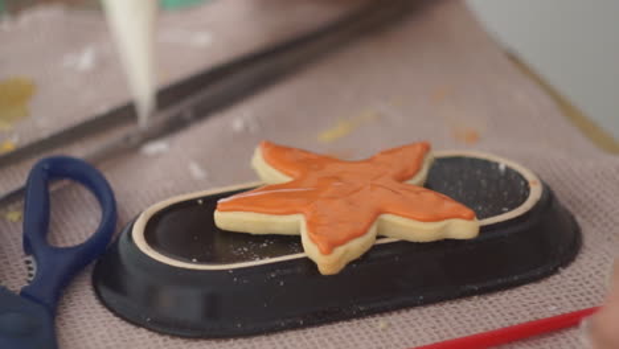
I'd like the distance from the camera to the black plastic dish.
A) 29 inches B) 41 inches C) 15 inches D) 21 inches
C)
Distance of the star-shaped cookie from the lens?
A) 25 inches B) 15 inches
B)
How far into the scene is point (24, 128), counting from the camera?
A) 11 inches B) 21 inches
B)
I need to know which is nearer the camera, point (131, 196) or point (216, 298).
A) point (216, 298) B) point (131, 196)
A)
